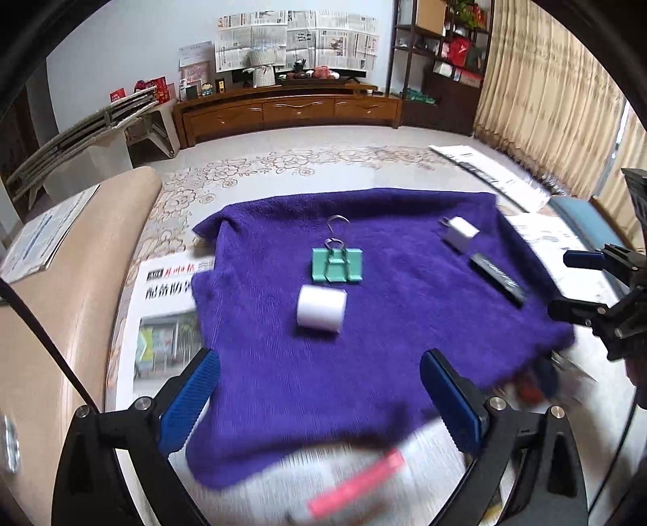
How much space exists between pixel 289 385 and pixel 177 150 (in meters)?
1.98

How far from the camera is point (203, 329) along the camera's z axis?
0.489 ft

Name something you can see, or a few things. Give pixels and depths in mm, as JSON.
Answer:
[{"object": "pink tube", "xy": [357, 489], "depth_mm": 105}, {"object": "wooden cabinet", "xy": [291, 109], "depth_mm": 1550}, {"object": "green binder clip", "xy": [337, 265], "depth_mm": 208}, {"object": "white charger cube", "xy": [461, 233], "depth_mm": 228}, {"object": "white paper roll", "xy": [322, 310], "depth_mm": 166}, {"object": "purple towel", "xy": [363, 356], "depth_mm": 171}]

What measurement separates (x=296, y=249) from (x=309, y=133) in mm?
1726

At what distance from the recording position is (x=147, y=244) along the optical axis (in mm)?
250

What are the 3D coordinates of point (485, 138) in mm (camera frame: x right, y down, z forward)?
(1796, -1557, 1924)

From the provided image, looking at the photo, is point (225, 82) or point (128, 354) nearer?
point (128, 354)

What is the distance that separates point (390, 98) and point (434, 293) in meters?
2.16

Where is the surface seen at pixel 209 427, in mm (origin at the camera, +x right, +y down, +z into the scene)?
(-61, 81, 110)

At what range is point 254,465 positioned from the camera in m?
0.12

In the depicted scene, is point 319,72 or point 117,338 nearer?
point 117,338

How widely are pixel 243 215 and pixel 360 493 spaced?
241 millimetres

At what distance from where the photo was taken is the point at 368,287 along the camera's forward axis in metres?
0.21

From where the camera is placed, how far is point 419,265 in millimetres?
225

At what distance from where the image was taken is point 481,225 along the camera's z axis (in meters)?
0.26

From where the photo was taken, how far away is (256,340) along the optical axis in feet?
0.56

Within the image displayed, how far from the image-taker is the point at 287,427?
112 mm

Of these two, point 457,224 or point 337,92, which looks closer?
point 457,224
